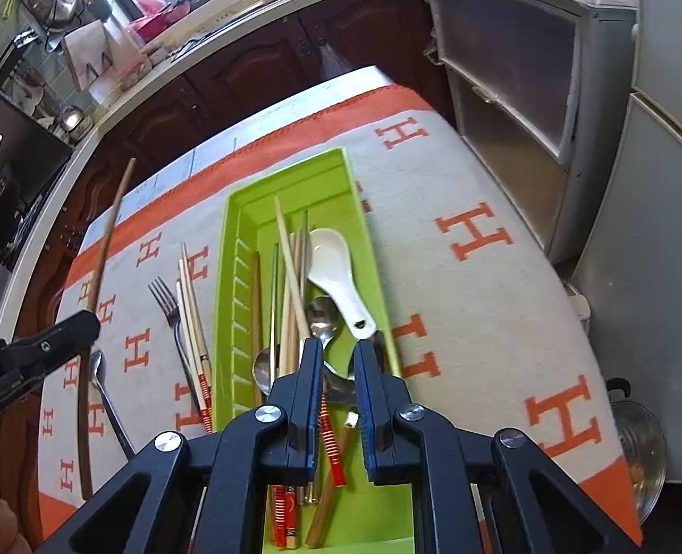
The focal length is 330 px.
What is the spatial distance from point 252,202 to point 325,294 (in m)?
0.124

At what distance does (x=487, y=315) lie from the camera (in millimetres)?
197

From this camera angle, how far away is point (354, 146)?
1.091 feet

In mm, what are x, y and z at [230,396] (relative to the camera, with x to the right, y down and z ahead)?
(-72, 79, 196)

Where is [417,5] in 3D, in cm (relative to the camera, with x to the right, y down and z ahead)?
(22.7, -78.7, 68.4)

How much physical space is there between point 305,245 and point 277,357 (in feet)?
0.294

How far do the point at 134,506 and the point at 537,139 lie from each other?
0.715m

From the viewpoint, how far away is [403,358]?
0.204 m

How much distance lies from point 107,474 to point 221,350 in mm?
233

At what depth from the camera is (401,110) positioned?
0.340m

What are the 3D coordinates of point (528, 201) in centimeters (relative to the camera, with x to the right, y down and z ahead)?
(48.5, -19.4, 72.8)

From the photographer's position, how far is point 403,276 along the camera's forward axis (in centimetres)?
23.4

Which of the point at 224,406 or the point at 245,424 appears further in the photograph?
the point at 224,406

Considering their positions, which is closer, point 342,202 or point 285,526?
point 285,526

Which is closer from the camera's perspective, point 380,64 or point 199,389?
point 199,389

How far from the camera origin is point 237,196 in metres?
0.289

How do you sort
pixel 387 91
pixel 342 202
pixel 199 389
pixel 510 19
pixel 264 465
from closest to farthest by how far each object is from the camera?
1. pixel 264 465
2. pixel 199 389
3. pixel 342 202
4. pixel 387 91
5. pixel 510 19

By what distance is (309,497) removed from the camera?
167 millimetres

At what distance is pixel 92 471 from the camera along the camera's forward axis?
238 millimetres

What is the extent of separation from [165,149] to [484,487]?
1.147 metres

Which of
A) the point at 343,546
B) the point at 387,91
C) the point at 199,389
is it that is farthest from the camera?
the point at 387,91

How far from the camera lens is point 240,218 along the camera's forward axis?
11.41 inches

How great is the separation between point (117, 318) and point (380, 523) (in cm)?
37.4
